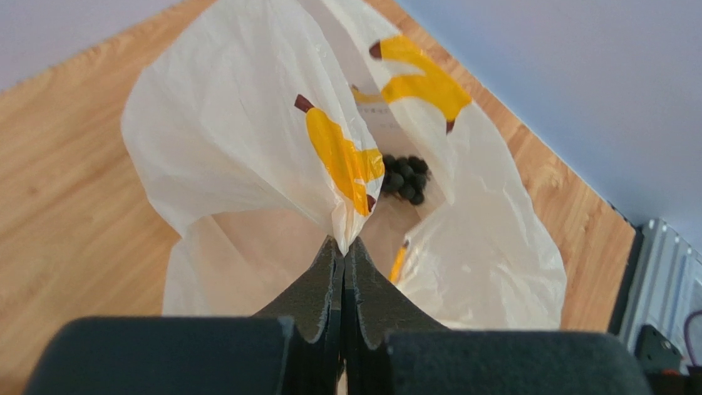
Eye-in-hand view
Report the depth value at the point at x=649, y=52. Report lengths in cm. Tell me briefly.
In camera coordinates, the point at x=649, y=52 has a depth of 53.0 centimeters.
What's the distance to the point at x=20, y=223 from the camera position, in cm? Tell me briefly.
The camera is separated from the point at x=20, y=223 by 34.5 centimeters.
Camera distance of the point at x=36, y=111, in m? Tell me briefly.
From the viewpoint of this photo, the point at x=36, y=111 is 0.383 meters away.
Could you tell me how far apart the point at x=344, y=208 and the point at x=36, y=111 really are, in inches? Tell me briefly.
As the crow flies, the point at x=344, y=208 to the point at x=36, y=111 is 15.6 inches.
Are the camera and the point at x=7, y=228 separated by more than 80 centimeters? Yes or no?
no
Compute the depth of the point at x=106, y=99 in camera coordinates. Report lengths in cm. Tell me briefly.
The point at x=106, y=99 lies at roughly 41.3 centimeters from the camera.
